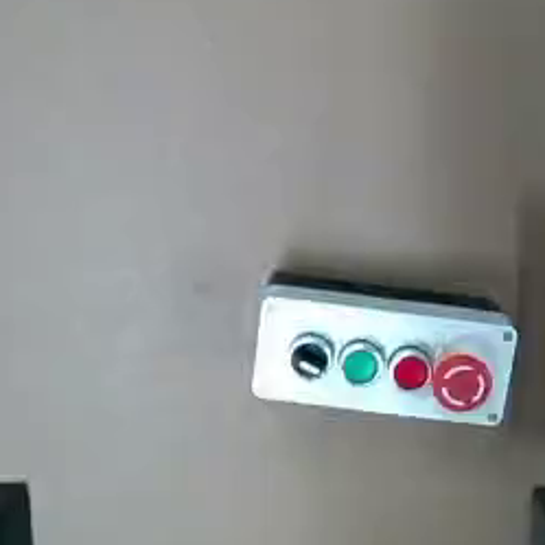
Should someone behind the camera, looking the same way, grab the red button near x=462, y=375 with their right or left hand if they want to reach across their body? -> left
Which side edge of the image does the red button near x=462, y=375 fail to be nearer to than the green button near x=360, y=366, left or right? -> left
Which half of the picture would contain the green button near x=360, y=366, right or left, after a flip that keeps the top and bottom edges where they are? -> left
